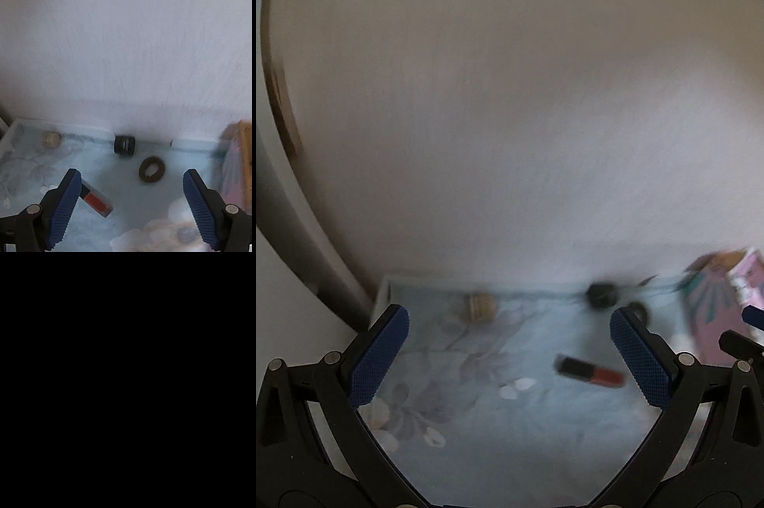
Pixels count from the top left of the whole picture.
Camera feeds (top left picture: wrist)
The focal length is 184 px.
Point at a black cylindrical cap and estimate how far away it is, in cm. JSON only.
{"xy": [125, 144], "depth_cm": 29.9}
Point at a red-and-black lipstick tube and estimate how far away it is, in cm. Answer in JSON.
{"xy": [97, 198], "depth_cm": 25.6}
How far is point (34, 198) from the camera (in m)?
0.28
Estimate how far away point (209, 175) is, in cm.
26.3
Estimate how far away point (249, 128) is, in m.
0.21
